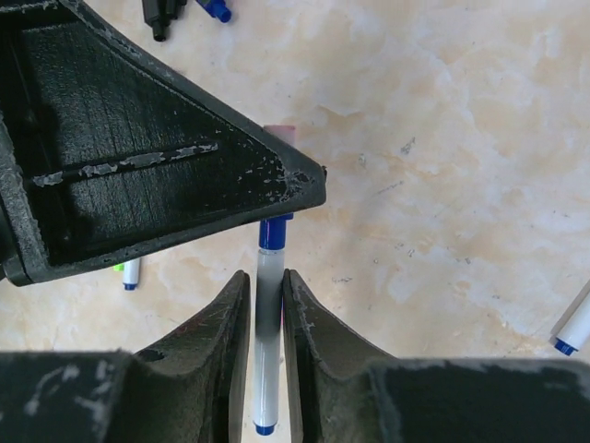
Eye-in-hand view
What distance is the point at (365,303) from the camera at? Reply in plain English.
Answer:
Seen from the camera, the point at (365,303) lies at a depth of 22.4 centimetres.
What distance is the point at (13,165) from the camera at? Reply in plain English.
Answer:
Seen from the camera, the point at (13,165) lies at a depth of 8.5 centimetres.
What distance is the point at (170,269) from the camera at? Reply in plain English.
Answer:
Seen from the camera, the point at (170,269) lies at a depth of 26.3 centimetres.
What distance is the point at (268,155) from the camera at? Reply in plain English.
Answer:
Seen from the camera, the point at (268,155) lies at a depth of 11.6 centimetres.
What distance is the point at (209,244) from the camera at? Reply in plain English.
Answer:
Seen from the camera, the point at (209,244) lies at a depth of 25.5 centimetres.
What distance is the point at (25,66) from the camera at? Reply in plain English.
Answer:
Seen from the camera, the point at (25,66) lies at a depth of 9.2 centimetres.
